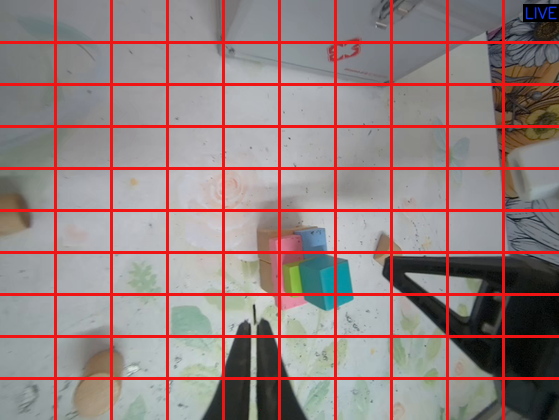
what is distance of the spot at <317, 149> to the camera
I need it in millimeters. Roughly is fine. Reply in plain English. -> The spot at <317, 149> appears at a camera distance of 297 mm.
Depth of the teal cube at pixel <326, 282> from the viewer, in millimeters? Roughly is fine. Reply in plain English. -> The photo places the teal cube at pixel <326, 282> at a depth of 187 mm.
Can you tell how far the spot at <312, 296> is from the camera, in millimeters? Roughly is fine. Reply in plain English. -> The spot at <312, 296> has a depth from the camera of 198 mm.
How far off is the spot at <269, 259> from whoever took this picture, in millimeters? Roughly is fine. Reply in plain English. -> The spot at <269, 259> sits 233 mm from the camera.
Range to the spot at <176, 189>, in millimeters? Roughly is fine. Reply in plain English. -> The depth at the spot at <176, 189> is 215 mm.
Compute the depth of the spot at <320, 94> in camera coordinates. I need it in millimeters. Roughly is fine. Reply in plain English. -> The spot at <320, 94> sits 301 mm from the camera.
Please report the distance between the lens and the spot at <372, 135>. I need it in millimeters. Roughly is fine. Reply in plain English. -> The z-distance from the camera to the spot at <372, 135> is 345 mm.
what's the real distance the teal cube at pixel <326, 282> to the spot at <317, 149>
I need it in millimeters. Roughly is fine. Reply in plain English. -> The teal cube at pixel <326, 282> and the spot at <317, 149> are 164 mm apart.
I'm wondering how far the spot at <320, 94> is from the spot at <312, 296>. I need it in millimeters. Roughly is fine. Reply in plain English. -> As the crow flies, the spot at <312, 296> to the spot at <320, 94> is 229 mm.
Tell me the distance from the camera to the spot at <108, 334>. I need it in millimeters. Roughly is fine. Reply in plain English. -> From the viewpoint of this photo, the spot at <108, 334> is 187 mm away.
